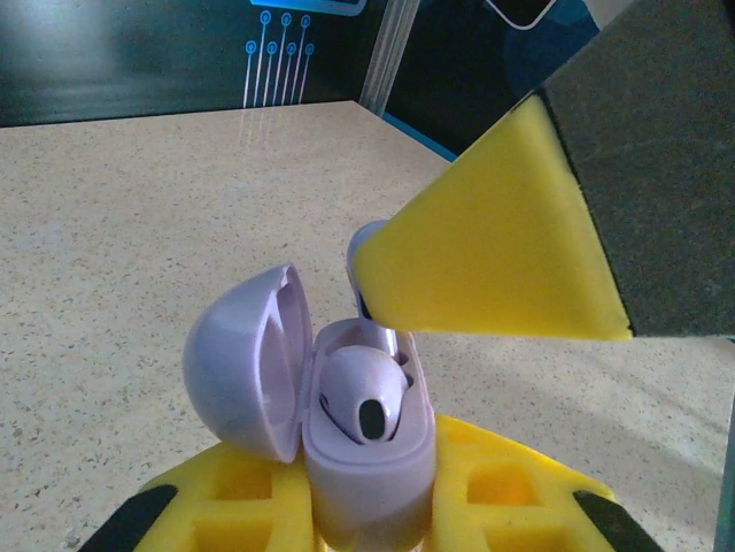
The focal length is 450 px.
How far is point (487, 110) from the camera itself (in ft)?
2.41

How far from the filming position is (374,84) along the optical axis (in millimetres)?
822

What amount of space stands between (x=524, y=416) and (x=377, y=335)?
1.069 ft

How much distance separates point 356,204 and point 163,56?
294mm

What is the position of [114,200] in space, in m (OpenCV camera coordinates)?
(-0.240, -0.071, 0.420)

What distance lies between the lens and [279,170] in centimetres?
55.3

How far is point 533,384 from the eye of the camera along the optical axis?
15.64 inches

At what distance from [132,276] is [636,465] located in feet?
1.43

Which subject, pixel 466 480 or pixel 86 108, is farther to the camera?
pixel 86 108

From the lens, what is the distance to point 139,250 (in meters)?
0.38

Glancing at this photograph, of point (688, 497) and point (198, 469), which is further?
point (688, 497)

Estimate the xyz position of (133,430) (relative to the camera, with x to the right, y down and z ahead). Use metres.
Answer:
(-0.141, 0.093, 0.267)

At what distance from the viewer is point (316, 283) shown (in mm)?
415

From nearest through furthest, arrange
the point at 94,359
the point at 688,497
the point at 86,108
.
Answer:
the point at 94,359 < the point at 688,497 < the point at 86,108

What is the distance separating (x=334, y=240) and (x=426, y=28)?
49.4 cm

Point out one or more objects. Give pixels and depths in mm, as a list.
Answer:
- lavender charging case (365,460): 60 mm

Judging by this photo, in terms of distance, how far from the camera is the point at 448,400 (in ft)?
1.17

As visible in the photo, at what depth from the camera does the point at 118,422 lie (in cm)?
26.8
